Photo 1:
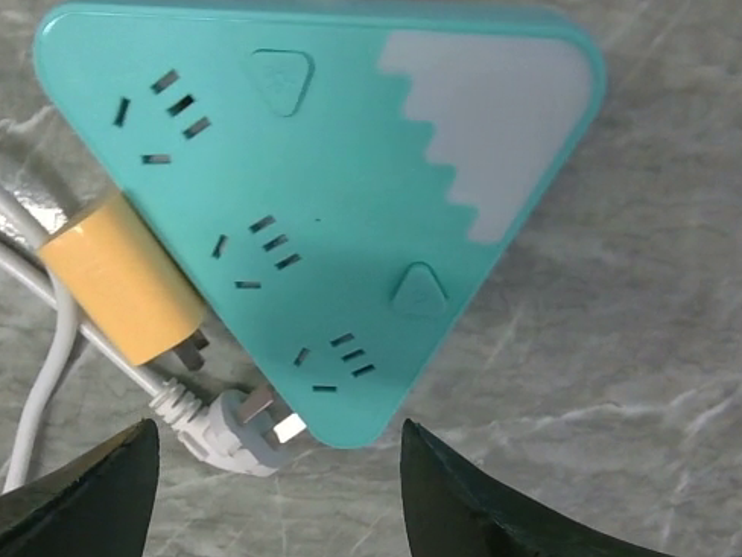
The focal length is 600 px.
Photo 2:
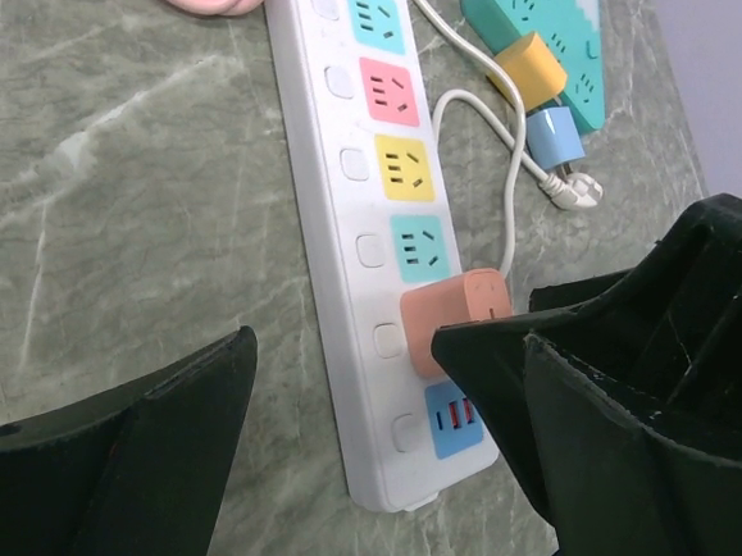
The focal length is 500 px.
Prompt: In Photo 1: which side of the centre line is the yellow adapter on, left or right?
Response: left

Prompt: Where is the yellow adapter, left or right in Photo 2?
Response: right

